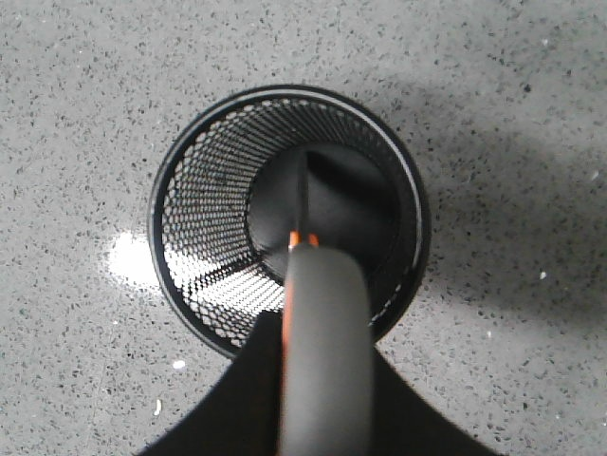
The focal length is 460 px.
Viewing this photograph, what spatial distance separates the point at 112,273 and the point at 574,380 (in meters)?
0.239

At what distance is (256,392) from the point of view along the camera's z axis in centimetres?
7.7

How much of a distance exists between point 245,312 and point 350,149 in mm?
93

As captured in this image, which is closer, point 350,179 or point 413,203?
point 413,203

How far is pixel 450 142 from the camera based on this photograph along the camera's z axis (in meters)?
0.227

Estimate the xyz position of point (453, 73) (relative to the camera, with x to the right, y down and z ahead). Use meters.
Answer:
(0.071, -0.070, 0.227)

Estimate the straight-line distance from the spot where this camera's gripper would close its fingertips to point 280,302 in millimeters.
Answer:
110

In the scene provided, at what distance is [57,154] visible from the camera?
0.854ft

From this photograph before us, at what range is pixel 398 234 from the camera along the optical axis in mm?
214

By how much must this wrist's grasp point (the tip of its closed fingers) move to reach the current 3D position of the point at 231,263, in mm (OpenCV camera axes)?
(-36, -11, 97)

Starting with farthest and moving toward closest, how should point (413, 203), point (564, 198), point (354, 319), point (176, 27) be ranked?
1. point (176, 27)
2. point (564, 198)
3. point (413, 203)
4. point (354, 319)

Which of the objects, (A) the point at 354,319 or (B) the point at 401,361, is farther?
(B) the point at 401,361

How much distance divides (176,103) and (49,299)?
13.1cm

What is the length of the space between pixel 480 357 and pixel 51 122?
0.847 ft

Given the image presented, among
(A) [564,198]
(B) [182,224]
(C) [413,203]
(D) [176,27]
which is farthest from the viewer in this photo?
(D) [176,27]

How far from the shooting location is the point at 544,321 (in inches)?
8.72

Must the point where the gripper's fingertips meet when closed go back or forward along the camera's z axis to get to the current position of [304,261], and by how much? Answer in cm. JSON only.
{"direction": "back", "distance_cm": 4.3}

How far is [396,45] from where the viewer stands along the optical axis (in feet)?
0.757

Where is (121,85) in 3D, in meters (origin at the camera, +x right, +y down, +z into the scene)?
(-0.100, -0.071, 0.254)

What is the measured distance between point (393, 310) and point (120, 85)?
0.197m

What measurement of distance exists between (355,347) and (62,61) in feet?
0.863

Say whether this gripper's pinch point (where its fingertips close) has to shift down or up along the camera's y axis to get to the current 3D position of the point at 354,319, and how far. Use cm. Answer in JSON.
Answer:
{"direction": "up", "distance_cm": 1.8}

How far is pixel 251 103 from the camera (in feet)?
0.482

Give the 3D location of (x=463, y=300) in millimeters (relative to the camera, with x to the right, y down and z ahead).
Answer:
(76, 40, 227)

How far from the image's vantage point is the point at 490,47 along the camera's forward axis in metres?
0.224

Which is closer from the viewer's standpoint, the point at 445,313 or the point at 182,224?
the point at 182,224

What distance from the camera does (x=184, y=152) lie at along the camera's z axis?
0.153 metres
